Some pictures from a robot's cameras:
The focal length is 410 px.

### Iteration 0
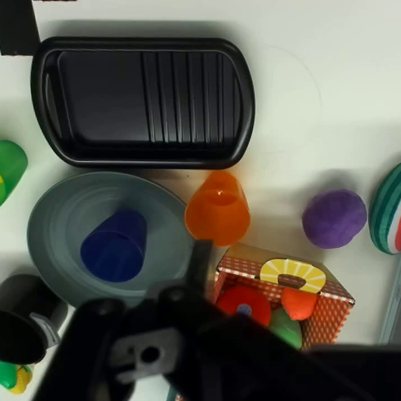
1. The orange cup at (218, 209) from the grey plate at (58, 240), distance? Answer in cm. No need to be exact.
24 centimetres
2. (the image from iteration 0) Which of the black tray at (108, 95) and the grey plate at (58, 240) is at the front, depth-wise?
The black tray

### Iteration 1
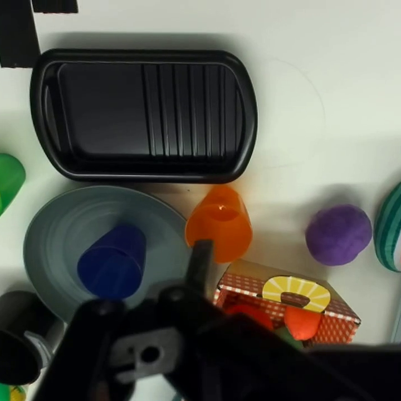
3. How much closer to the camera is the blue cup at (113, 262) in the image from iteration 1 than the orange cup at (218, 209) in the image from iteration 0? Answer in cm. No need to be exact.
7 centimetres
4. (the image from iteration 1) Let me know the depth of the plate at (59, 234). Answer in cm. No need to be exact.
56 centimetres
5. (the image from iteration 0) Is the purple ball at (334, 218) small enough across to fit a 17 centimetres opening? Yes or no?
Yes
